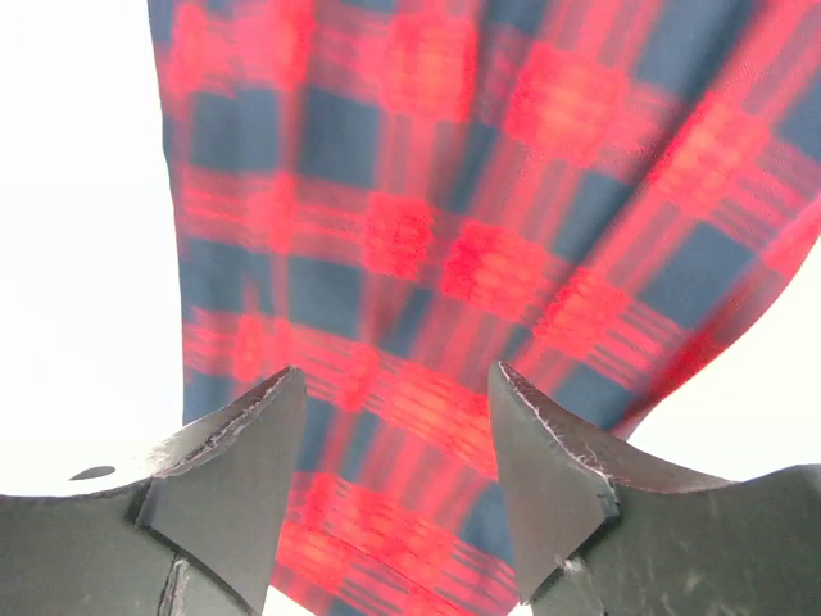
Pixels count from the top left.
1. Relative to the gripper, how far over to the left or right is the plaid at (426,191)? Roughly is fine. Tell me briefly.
13 millimetres right to line up with the plaid at (426,191).
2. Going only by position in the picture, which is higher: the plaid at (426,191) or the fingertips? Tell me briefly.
In the picture, the plaid at (426,191) appears higher than the fingertips.
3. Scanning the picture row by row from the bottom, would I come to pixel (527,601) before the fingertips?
Yes.
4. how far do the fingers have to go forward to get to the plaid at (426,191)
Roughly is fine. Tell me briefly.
132 millimetres forward.
